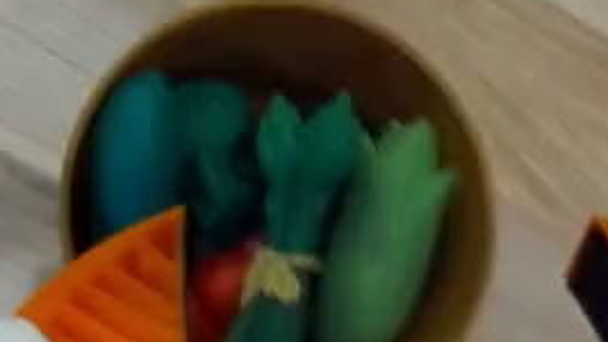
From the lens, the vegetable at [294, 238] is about 0.30 m away.
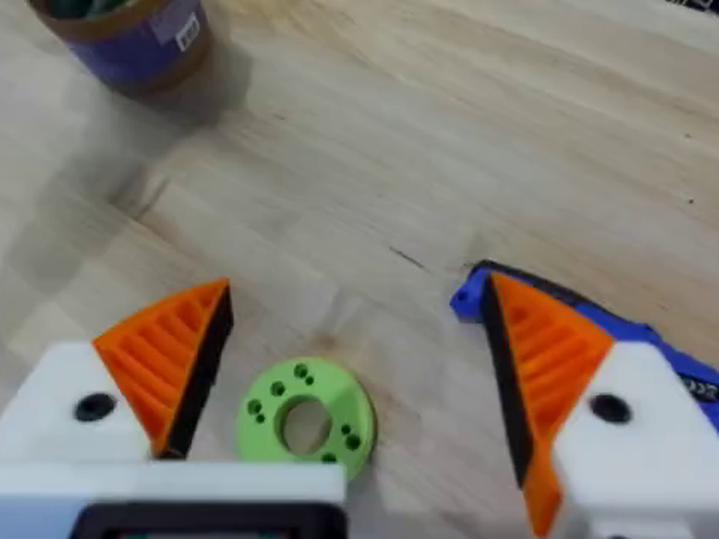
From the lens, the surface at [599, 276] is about 0.38 m away.
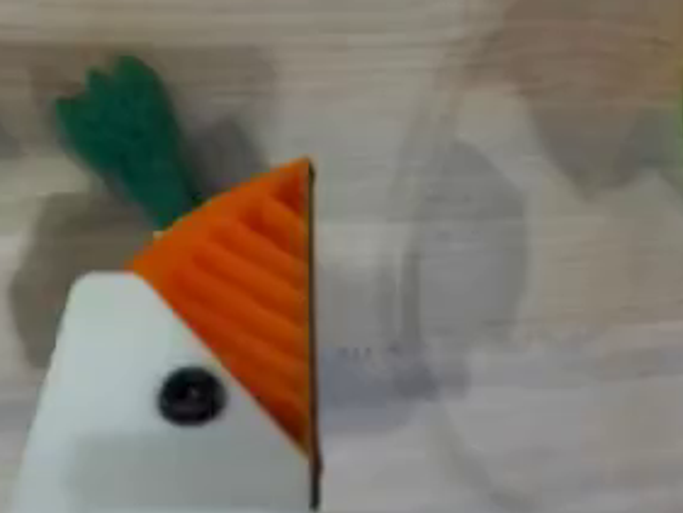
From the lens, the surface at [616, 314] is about 0.37 m away.
